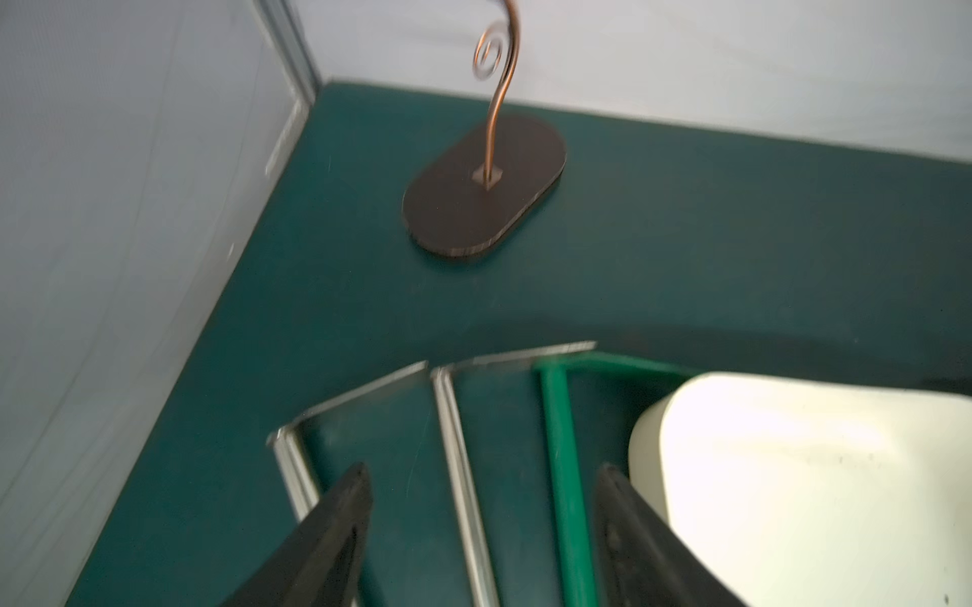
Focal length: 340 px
Question: If the image's left-right axis were reversed, which side of the red-gripped green hoe @ (561, 462) would the outer steel hoe @ (291, 462) be on: right or left?
Answer: right

Question: If the camera image is displayed rotated a half-turn, which side, left or right, would the outer steel hoe @ (291, 462) be on relative to the red-gripped green hoe @ (561, 462)?
Answer: right

